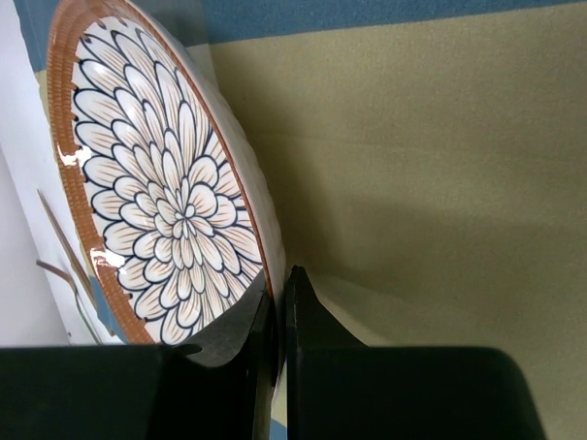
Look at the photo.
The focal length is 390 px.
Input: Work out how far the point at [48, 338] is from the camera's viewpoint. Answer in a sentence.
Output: Along the camera's viewing axis, the point at [48, 338] is 0.733 meters out.
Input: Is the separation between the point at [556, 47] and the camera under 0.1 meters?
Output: yes
